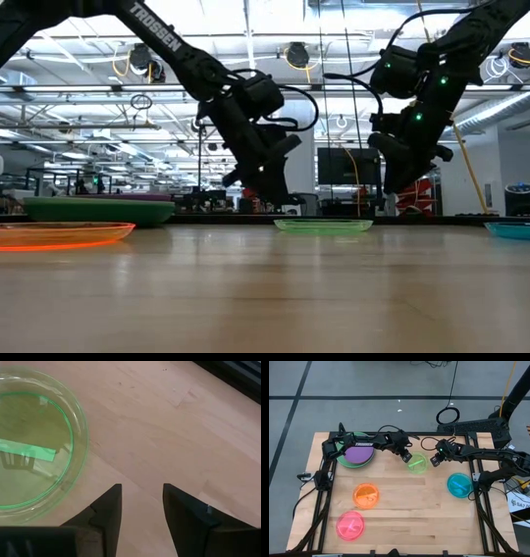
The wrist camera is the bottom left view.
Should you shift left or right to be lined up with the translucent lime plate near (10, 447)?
left
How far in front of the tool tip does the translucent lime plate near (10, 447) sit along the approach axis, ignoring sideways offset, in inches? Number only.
2.8
